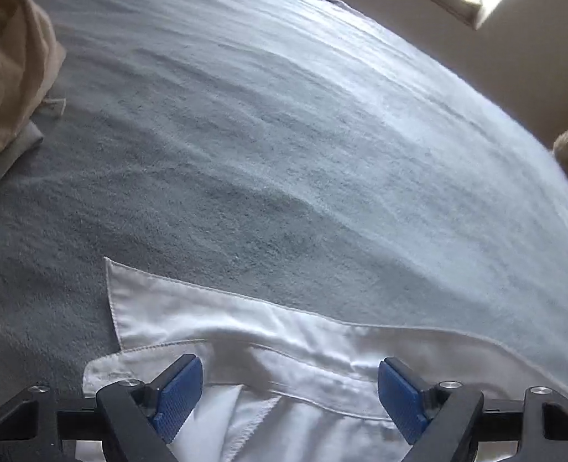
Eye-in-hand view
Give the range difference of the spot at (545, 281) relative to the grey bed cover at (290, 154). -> 0.099 m
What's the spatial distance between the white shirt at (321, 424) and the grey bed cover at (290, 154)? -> 0.264 m
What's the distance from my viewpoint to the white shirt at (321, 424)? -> 0.228 m
